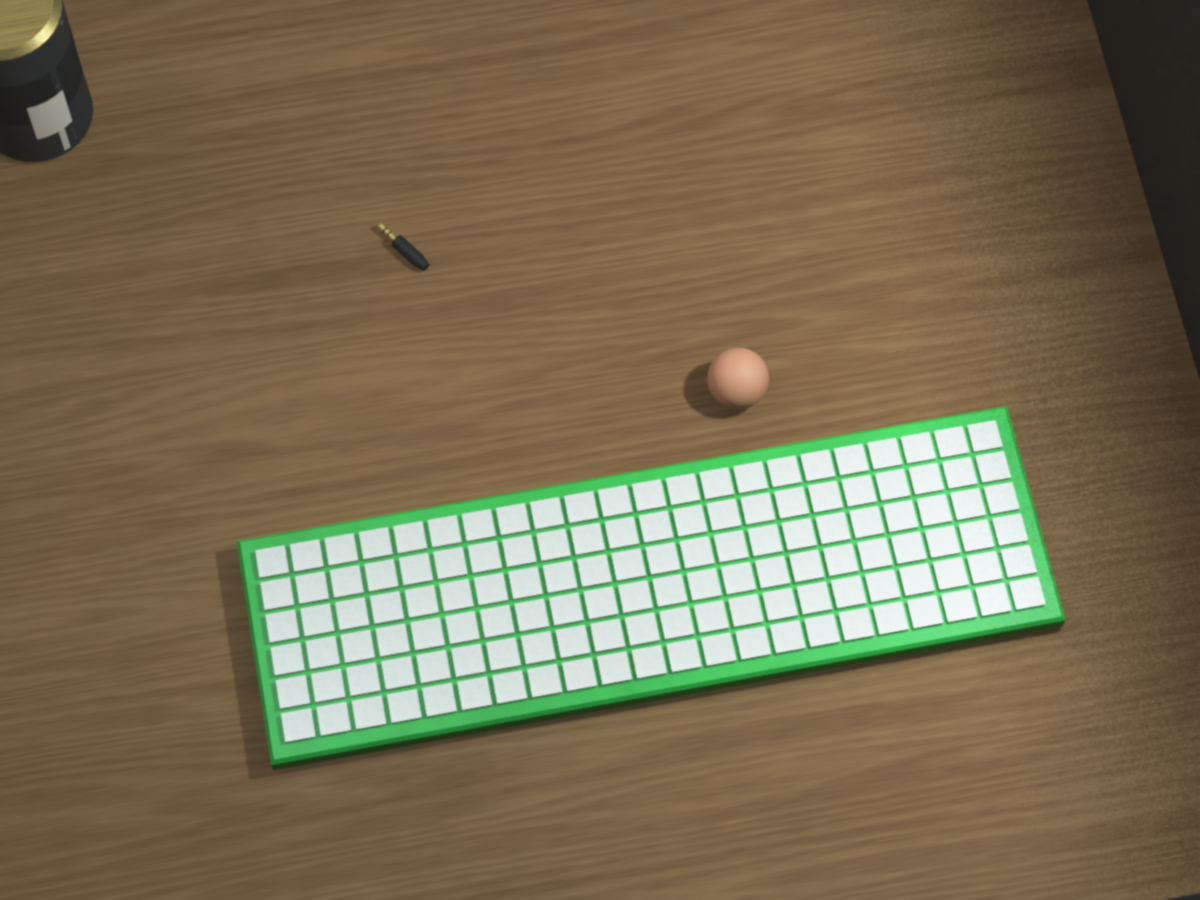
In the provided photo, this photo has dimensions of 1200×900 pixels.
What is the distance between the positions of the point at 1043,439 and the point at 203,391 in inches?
18.63

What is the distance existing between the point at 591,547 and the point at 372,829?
0.19 m

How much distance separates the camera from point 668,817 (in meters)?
1.54

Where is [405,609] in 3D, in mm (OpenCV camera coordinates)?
(-105, 86, 1576)

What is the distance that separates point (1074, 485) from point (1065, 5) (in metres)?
0.31

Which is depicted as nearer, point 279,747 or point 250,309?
point 279,747

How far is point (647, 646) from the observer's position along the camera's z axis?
156.8cm

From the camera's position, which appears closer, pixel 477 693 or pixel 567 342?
pixel 477 693

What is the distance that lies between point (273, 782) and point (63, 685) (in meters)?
0.13

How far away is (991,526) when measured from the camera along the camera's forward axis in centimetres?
159.8

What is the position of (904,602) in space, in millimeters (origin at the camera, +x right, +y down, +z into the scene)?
(165, 83, 1579)

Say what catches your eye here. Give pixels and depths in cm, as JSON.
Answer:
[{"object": "plug", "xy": [406, 249], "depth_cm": 167.1}]

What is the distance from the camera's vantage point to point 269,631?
1567mm

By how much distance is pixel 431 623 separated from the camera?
1.57 meters

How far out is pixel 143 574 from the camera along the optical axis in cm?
159.8

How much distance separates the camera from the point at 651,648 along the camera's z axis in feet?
5.13

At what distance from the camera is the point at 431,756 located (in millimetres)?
1557
